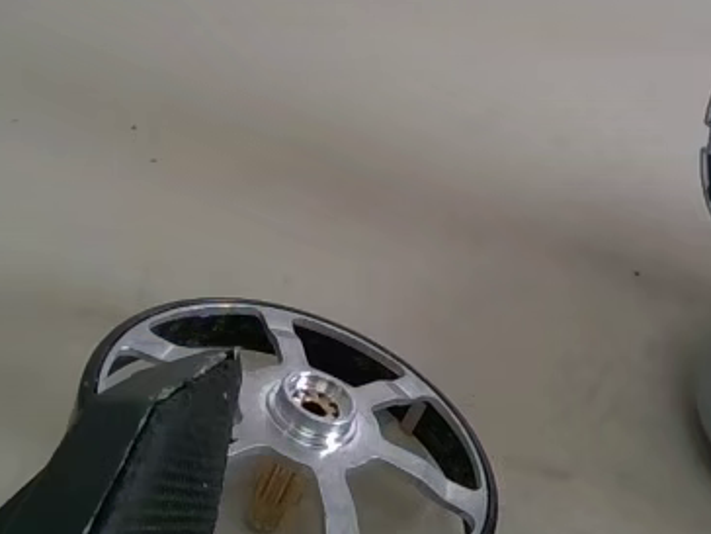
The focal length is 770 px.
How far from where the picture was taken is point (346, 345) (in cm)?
17.7

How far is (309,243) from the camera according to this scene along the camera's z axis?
23.2 cm

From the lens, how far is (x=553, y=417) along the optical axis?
0.645 feet

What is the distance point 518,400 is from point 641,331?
0.181ft

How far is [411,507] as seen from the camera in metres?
0.169

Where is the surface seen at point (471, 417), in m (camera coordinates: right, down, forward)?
(0.030, 0.038, 0.192)

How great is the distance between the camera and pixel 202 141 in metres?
0.263

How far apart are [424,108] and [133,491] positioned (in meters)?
0.258

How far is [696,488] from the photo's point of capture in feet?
0.614

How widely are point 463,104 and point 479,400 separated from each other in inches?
6.25

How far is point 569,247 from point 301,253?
9.1 centimetres

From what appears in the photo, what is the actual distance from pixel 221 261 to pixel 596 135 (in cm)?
17.8

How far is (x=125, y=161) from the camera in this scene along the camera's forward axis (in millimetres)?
248

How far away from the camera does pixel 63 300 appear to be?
0.198m

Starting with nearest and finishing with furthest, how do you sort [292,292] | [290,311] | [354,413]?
[354,413]
[290,311]
[292,292]

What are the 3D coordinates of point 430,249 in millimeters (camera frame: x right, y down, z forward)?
(24, -5, 240)

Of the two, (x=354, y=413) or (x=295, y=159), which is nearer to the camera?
(x=354, y=413)

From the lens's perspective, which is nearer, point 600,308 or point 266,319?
point 266,319

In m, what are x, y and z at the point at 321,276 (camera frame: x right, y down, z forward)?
(-0.009, 0.003, 0.221)

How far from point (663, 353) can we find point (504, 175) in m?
0.091

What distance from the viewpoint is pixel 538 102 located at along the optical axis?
1.090ft

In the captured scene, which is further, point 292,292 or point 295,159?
point 295,159

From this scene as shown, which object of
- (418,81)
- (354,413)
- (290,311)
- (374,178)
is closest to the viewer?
(354,413)
